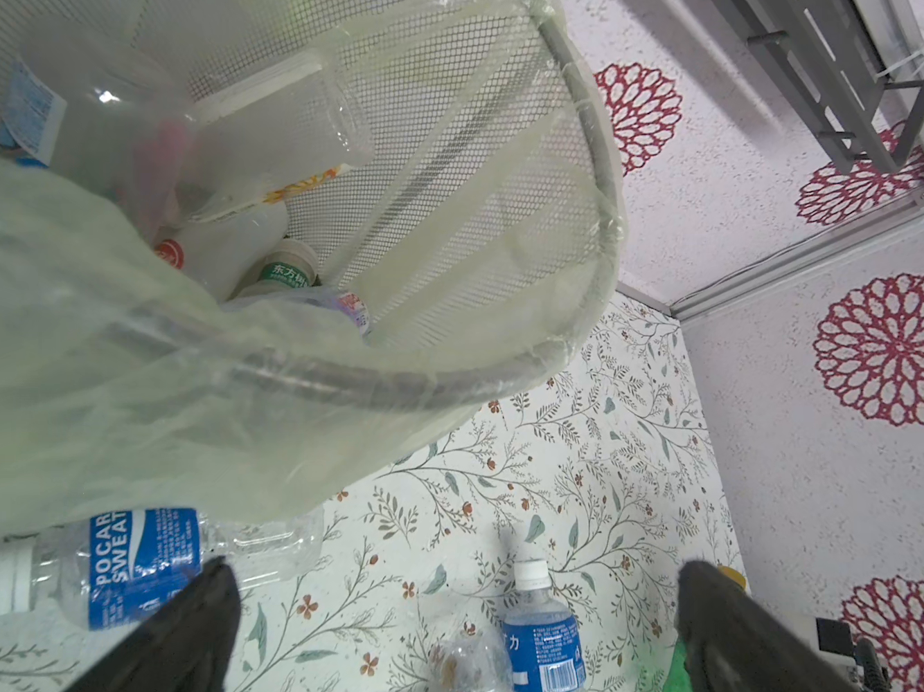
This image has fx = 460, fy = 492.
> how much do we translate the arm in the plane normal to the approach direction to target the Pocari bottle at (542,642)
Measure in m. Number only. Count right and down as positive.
[0.056, 0.287]
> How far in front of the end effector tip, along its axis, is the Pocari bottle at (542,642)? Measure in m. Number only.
0.157
